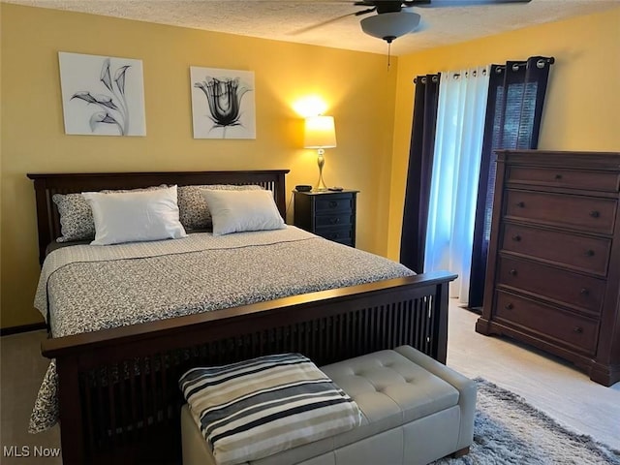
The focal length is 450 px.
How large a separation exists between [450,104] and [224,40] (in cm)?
210

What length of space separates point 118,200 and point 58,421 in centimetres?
169

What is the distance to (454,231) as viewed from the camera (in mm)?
4168

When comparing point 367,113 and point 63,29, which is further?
point 367,113

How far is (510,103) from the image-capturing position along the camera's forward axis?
356 centimetres

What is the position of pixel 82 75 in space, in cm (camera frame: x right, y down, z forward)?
(-167, -116, 330)

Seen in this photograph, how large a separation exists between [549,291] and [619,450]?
1115 millimetres

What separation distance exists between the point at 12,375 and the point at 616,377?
144 inches

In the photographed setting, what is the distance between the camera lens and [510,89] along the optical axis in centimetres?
355

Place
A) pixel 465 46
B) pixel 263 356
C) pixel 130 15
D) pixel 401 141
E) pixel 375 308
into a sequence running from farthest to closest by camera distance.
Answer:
pixel 401 141
pixel 465 46
pixel 130 15
pixel 375 308
pixel 263 356

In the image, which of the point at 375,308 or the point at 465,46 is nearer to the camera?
the point at 375,308

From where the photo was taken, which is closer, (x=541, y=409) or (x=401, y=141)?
(x=541, y=409)

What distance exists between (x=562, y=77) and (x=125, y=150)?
3.37 metres

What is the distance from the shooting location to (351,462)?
1682 mm

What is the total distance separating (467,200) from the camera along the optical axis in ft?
13.3

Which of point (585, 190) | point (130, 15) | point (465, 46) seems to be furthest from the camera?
point (465, 46)

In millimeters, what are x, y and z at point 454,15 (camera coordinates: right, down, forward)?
(1016, -1525, 3145)

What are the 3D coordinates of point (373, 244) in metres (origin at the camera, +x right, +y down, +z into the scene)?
(0.71, 0.14, 5.04)

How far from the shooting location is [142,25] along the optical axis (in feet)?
11.4

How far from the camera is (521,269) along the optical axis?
317 cm

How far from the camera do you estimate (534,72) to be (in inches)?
133

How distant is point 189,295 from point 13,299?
7.06 ft

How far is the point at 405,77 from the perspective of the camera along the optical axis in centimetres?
469
